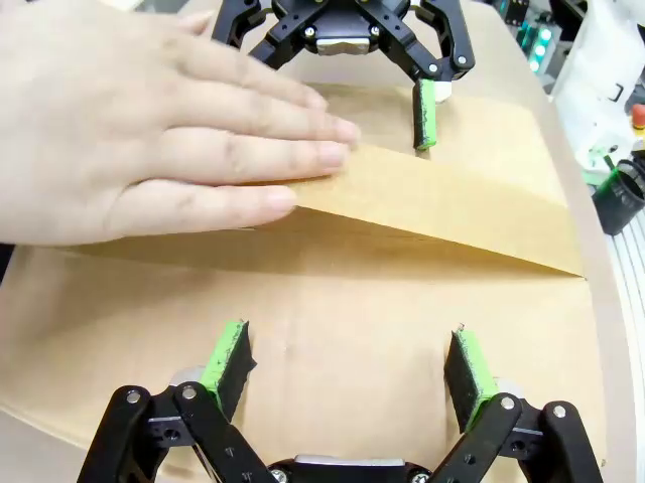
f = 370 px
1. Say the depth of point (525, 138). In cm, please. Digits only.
21.5
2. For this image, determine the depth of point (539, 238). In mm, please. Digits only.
172
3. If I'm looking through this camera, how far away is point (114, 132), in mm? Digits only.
99
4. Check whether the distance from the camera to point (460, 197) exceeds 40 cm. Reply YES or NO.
NO.
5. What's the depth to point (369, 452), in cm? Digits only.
13.1
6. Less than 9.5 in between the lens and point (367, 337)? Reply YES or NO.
YES.
